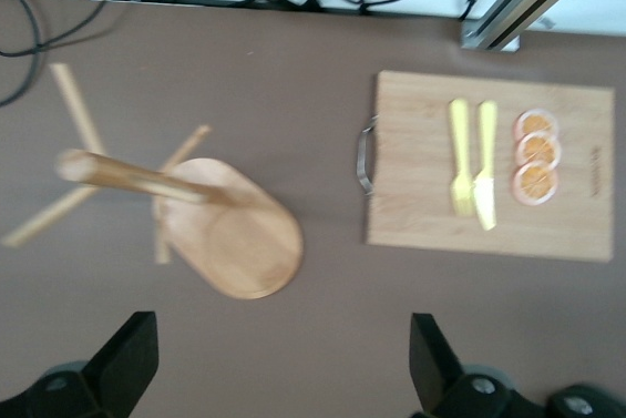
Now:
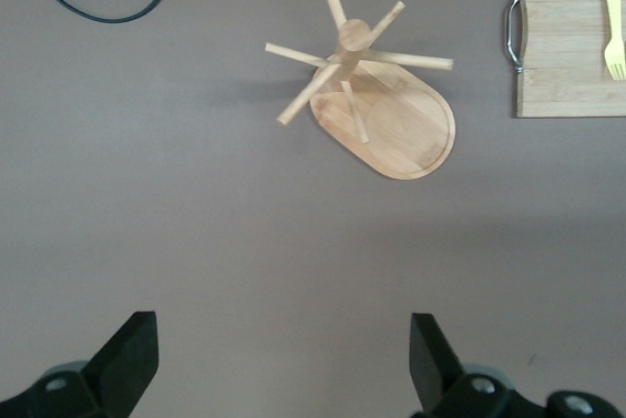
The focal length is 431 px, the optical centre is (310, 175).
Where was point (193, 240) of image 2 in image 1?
[10, 344]
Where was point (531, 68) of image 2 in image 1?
[380, 194]
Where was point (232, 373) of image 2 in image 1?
out of view
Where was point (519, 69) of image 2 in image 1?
[368, 194]
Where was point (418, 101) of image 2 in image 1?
[265, 218]
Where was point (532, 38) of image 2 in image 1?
[382, 165]
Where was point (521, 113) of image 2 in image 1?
[370, 240]
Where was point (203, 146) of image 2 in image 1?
[40, 243]
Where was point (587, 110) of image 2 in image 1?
[436, 243]
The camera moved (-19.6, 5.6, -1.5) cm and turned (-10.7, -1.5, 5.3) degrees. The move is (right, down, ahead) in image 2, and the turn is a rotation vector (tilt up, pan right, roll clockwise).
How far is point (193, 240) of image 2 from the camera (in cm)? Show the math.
Match in image 1: (10, 344)
Lens distortion: small
Corrected for the turn = (10, 344) rotated by (10.7, 1.5, -5.3) degrees = (55, 279)
Disparity in x = 55 − 193 = -138 px
Pixels from centre = 55 − 310 = -255 px
Depth = (focal length × move right − pixels from centre × move ahead) ÷ disparity = (431 × (-19.6) − (-255) × (-1.5)) ÷ (-138) = (-8447.6 − 382.5) ÷ (-138) = -8830.1 ÷ (-138) = 64.0 cm
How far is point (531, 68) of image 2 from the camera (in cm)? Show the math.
Match in image 1: (380, 194)
Lens distortion: small
Corrected for the turn = (380, 194) rotated by (10.7, 1.5, -5.3) degrees = (390, 106)
Disparity in x = 390 − 531 = -141 px
Pixels from centre = 390 − 310 = 80 px
Depth = (focal length × move right − pixels from centre × move ahead) ÷ disparity = (431 × (-19.6) − 80 × (-1.5)) ÷ (-141) = (-8447.6 − (-120)) ÷ (-141) = -8327.6 ÷ (-141) = 59.1 cm
